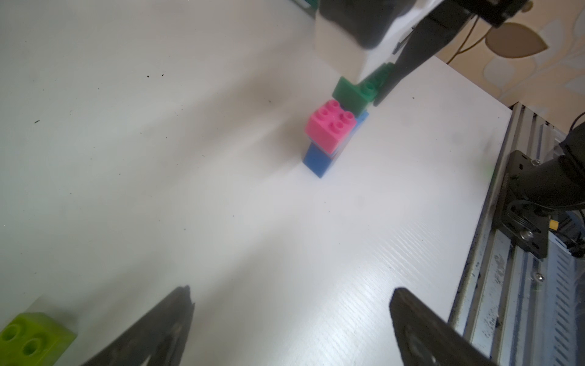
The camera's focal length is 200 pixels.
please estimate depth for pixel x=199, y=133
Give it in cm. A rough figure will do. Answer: 24
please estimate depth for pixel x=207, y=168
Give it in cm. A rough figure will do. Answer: 23
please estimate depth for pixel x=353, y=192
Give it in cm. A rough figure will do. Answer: 25
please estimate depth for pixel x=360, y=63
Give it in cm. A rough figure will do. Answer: 9
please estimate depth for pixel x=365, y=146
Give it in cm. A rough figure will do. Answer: 30
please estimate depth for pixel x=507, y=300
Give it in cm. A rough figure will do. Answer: 23
